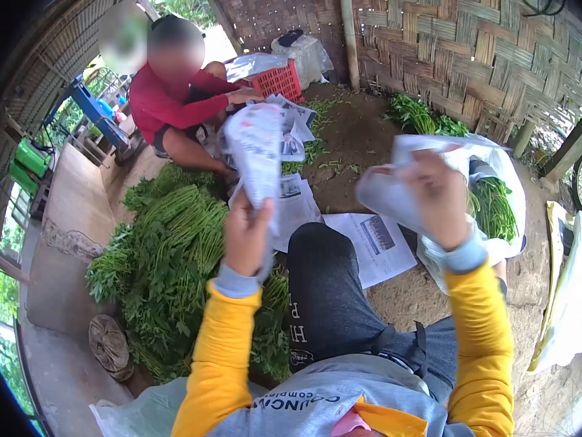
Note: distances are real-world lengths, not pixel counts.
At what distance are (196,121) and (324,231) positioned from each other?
28.12 inches

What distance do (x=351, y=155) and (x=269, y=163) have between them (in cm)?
83.9

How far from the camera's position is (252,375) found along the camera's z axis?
65.4 cm

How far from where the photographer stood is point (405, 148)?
0.722 feet

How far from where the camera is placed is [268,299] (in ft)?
2.423

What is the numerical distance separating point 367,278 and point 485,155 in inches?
25.54

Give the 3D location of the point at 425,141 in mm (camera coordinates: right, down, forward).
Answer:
(157, -93, 219)

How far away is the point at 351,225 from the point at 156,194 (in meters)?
0.895

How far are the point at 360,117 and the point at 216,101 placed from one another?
32.95 inches

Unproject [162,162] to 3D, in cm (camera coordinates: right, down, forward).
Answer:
(-103.1, -44.3, 152.5)

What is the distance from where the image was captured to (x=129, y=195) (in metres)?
0.895

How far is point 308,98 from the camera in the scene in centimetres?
138.4

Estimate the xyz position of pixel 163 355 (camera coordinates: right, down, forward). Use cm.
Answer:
(-58.2, 59.9, 73.7)

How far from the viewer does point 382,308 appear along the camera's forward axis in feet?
2.381

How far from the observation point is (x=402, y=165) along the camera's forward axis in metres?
0.228

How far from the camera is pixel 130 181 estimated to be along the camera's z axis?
1.498 metres

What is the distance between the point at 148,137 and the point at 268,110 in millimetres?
951

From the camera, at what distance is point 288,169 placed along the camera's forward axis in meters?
1.117
